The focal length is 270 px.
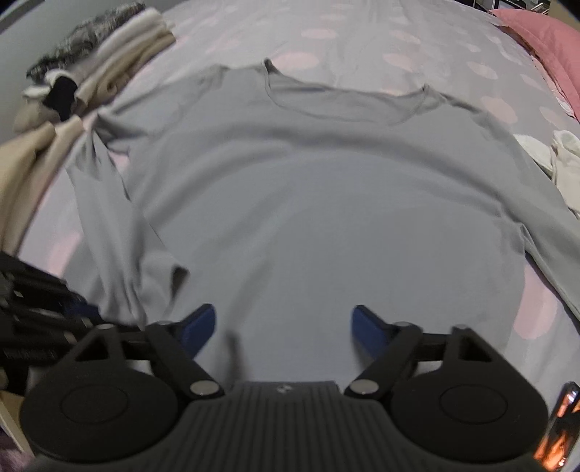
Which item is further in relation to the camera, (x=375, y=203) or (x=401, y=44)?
(x=401, y=44)

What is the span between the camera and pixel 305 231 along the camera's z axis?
8.09 inches

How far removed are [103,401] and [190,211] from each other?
0.197 metres

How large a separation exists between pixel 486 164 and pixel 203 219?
0.278m

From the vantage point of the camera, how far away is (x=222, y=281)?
193 mm

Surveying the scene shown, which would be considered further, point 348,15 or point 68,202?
point 348,15

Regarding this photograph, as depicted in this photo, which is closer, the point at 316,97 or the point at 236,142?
the point at 236,142

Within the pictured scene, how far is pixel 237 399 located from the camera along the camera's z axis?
5.1cm

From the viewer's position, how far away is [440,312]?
0.540 ft

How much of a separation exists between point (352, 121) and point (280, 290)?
190 millimetres

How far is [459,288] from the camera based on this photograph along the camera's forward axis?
6.67 inches

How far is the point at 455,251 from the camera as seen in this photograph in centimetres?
18.3

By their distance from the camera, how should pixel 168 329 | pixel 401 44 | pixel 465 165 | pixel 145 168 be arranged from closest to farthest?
pixel 168 329 < pixel 465 165 < pixel 145 168 < pixel 401 44

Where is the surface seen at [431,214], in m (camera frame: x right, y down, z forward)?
(0.120, -0.024, 0.200)

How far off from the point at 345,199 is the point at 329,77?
21.4cm

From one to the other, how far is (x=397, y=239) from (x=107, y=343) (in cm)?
19.2

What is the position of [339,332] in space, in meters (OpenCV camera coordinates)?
(0.035, 0.059, 0.169)

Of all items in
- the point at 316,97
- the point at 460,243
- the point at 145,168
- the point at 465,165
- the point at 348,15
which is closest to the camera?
the point at 460,243

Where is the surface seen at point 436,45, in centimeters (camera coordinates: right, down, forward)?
(31.6, -41.4, 39.1)

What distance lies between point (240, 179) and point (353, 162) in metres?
0.103

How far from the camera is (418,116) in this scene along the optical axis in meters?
0.260

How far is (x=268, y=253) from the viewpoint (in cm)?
20.0

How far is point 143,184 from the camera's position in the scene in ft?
0.786
